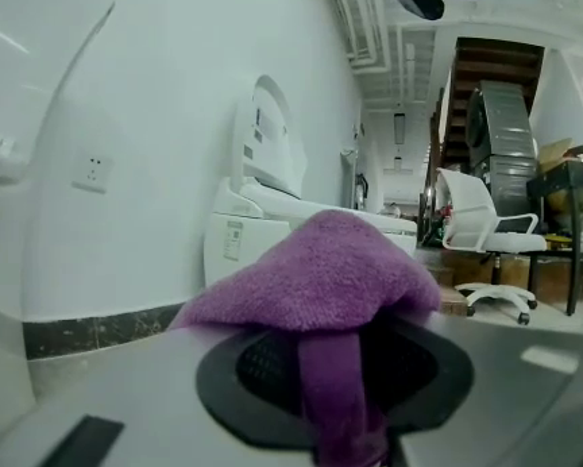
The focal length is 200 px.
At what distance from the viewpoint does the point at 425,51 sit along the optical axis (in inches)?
60.00

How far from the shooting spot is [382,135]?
3.612 m

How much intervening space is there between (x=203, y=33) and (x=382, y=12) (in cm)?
197.1

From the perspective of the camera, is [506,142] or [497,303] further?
[506,142]

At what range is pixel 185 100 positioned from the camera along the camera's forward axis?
1.795 ft

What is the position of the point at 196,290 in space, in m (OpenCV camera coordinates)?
(-0.338, 0.209, 0.715)

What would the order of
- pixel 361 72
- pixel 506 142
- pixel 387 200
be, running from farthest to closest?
pixel 387 200, pixel 361 72, pixel 506 142

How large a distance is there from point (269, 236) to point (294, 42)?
131.6 cm

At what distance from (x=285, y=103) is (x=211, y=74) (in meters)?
0.388

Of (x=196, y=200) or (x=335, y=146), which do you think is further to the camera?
(x=335, y=146)

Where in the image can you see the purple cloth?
[323,277]

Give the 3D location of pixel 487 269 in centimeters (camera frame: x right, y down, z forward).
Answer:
(120.8, 28.3, 94.9)

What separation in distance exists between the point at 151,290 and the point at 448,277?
147.4 centimetres

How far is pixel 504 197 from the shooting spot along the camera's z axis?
3.666 feet

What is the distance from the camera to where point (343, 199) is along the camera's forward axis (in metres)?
2.136

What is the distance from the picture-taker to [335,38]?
4.813 feet

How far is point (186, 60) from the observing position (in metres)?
0.498

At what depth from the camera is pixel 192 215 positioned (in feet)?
2.184
